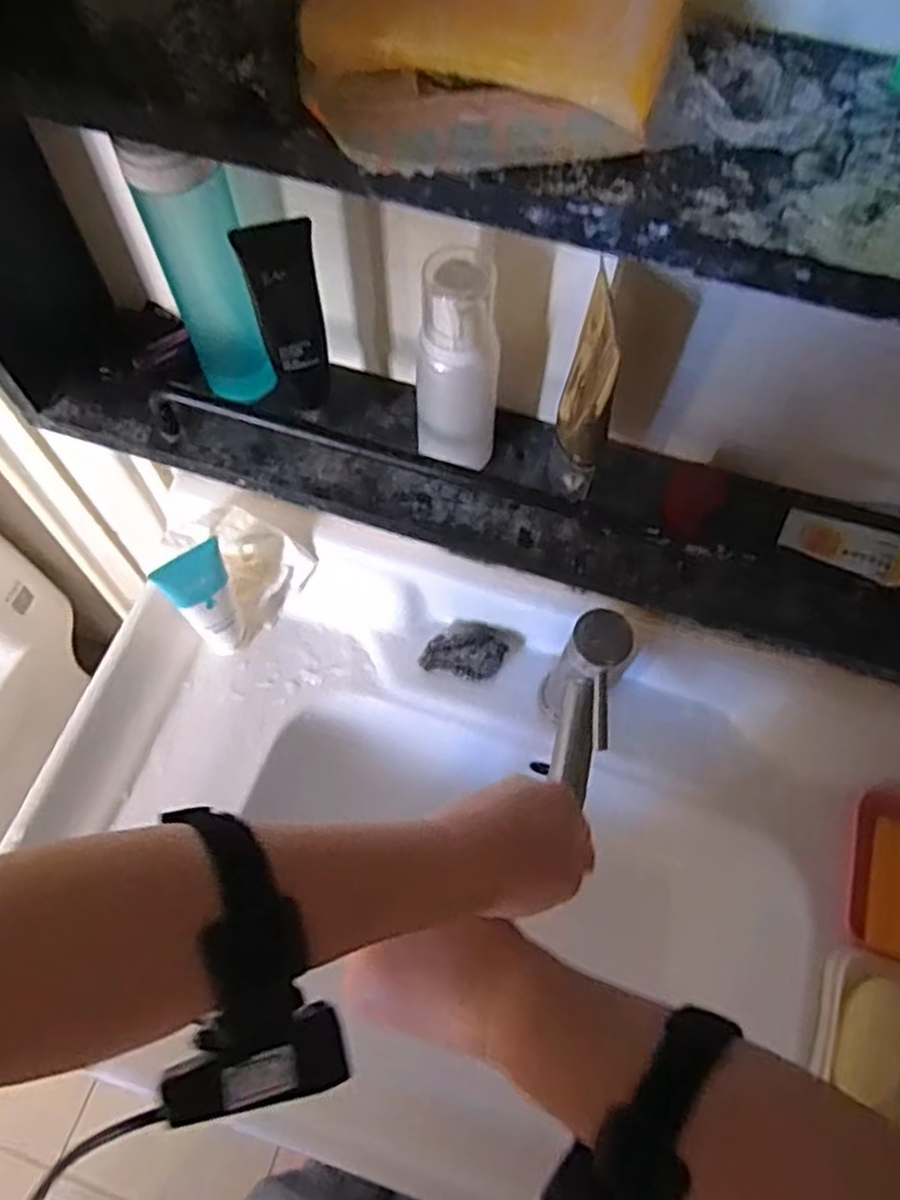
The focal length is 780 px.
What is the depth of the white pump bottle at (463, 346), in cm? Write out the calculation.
Endpoints: (457, 247), (457, 466)
True size ≈ 11.6 cm
Apparent size = 466 − 247 = 219 px
Distance = focal length × true size / apparent size = 780 × 11.6 / 219 = 41.3 cm
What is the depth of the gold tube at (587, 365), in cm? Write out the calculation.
Endpoints: (605, 265), (564, 495)
True size ≈ 12.3 cm
Apparent size = √((605 − 564)² + (495 − 265)²) = 234 px
Distance = focal length × true size / apparent size = 780 × 12.3 / 234 = 41.0 cm
